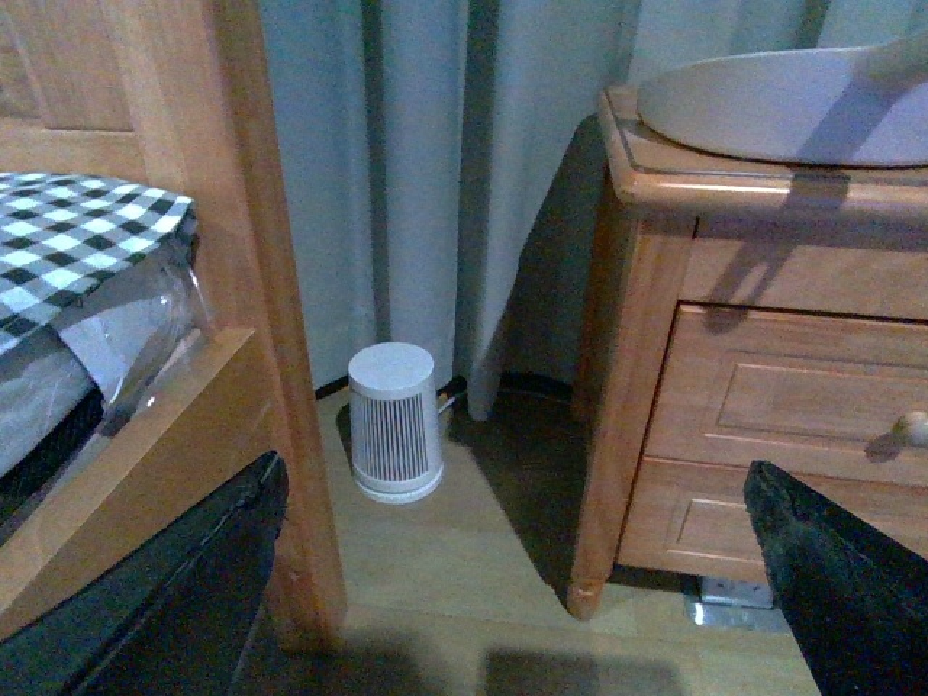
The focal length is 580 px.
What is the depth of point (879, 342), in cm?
40.2
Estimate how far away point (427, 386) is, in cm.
76.9
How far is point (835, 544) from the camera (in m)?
0.079
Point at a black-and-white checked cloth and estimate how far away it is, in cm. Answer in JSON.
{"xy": [73, 248], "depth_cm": 27.3}
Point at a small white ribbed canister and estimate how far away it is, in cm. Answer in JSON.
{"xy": [396, 424], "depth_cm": 76.9}
